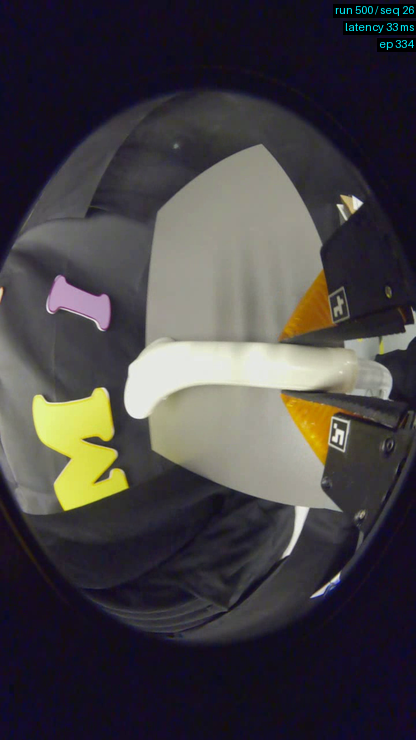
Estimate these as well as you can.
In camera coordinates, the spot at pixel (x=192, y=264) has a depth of 23.0 centimetres.
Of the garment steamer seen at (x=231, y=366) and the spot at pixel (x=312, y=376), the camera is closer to the spot at pixel (x=312, y=376).
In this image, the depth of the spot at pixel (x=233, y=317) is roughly 18.6 centimetres.
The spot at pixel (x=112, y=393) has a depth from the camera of 50.9 centimetres.
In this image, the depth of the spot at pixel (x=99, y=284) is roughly 49.5 centimetres.
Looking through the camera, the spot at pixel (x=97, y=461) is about 39.4 centimetres away.
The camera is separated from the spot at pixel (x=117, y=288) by 56.7 centimetres.
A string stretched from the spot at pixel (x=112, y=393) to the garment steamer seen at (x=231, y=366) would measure 52.8 centimetres.
